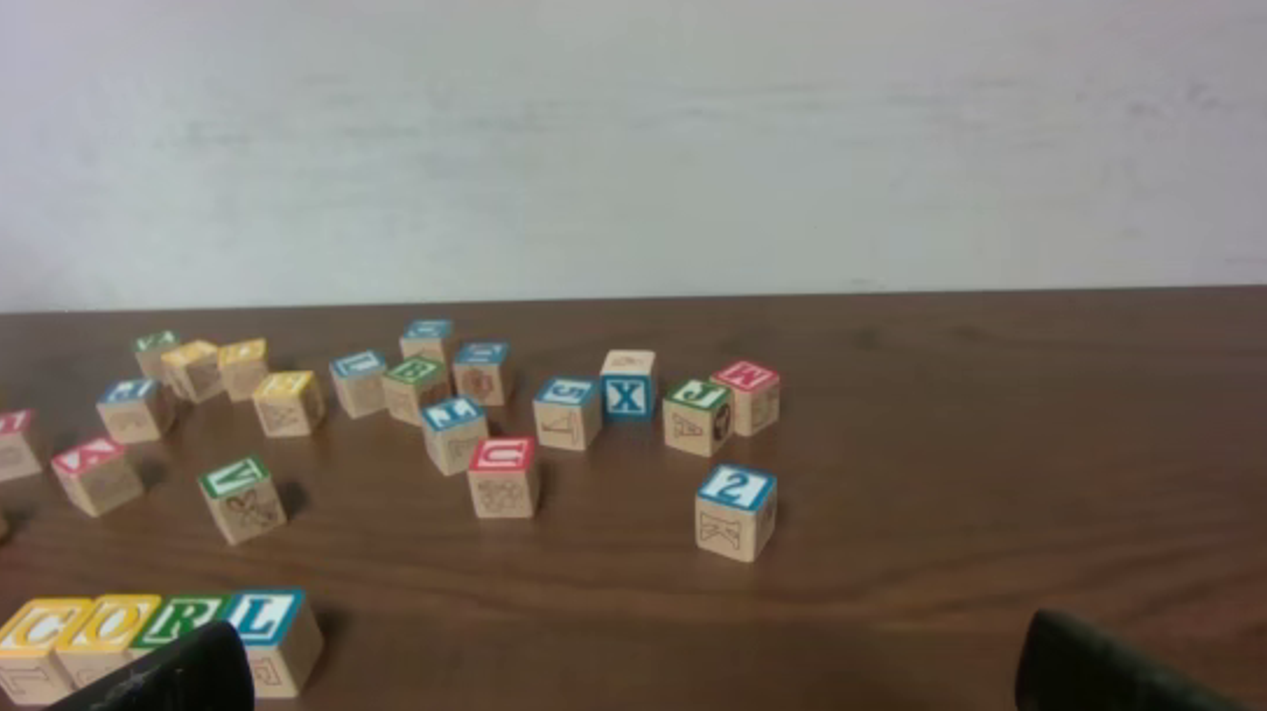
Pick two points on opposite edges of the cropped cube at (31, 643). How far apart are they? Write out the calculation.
Physical size ≈ 4.0 cm
Edges: (19, 702), (42, 599)
Size in pixels = sqrt((42 - 19)^2 + (702 - 599)^2) = 106 px
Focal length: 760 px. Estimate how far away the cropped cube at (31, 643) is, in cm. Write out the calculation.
Distance = focal length * physical size / size in pixels = 760 * 4.0 / 106 = 28.7 cm
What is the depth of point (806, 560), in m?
0.346
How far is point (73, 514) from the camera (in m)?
0.420
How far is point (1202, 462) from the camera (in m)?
0.386
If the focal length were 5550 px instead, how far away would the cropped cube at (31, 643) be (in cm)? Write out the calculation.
Distance = focal length * physical size / size in pixels = 5550 * 4.0 / 106 = 209.4 cm
